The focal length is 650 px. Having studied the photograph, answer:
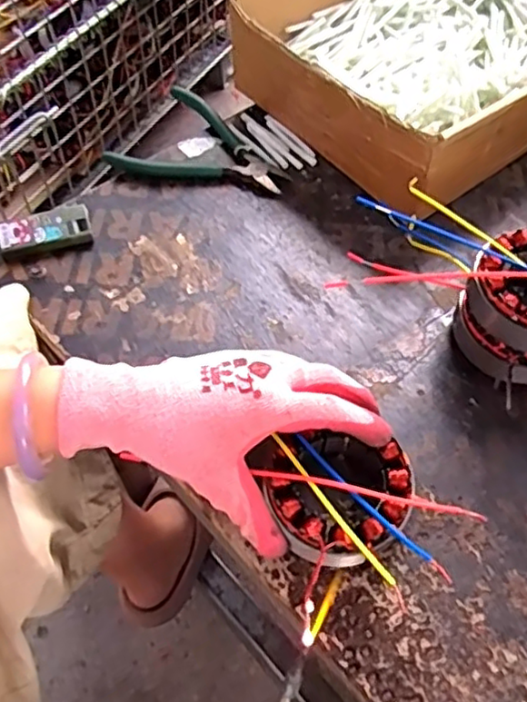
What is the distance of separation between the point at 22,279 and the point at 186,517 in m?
0.342

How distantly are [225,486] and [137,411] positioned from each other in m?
0.062

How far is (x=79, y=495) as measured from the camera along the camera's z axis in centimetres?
50.5

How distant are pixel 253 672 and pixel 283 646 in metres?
0.143

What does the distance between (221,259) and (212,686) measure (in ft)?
2.012

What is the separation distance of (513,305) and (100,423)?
0.256 meters

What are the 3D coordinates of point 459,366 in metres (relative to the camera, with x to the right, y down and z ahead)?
(0.143, 0.011, 0.458)

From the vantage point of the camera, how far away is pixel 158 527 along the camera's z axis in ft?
2.324

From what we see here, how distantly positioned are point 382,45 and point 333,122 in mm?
131

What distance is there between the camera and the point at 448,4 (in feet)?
2.042

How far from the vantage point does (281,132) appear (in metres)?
0.576

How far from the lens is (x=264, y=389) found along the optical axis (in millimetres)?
352

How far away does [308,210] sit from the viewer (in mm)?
537

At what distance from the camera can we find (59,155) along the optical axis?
1.124 meters

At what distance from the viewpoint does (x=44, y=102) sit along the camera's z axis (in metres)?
1.042

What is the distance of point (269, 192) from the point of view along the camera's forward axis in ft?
1.773

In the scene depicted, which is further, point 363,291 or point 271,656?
point 271,656

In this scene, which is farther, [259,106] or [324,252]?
[259,106]

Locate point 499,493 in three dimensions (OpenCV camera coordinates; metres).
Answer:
(0.152, 0.091, 0.405)

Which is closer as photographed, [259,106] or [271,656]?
[259,106]

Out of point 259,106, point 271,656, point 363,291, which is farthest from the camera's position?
point 271,656

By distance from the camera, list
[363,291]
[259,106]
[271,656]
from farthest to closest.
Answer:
[271,656] > [259,106] > [363,291]

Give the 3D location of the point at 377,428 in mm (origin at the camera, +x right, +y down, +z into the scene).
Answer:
(67, 44, 367)
